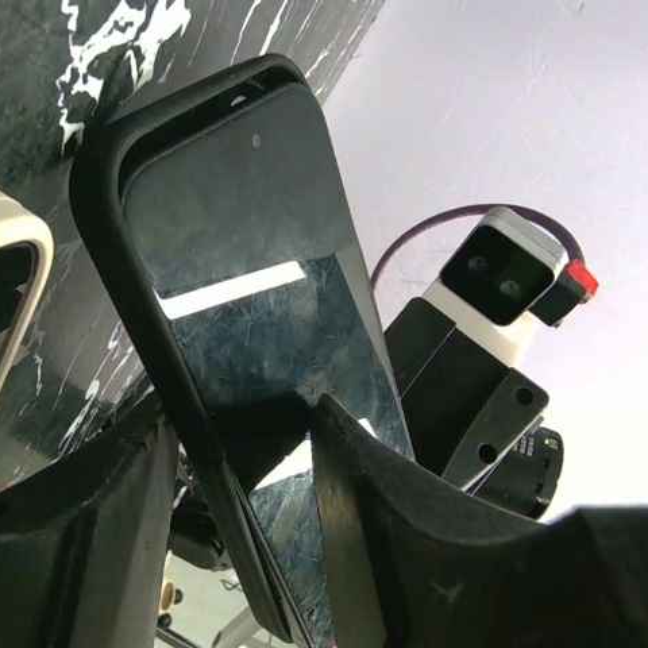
Along the tool's pointing axis, how far past the tip is the phone located at (235, 263) in centimetres?
1.0 centimeters

lateral offset of the phone located at (235, 263) from the gripper fingers in centimetres?
left 0.1 centimeters

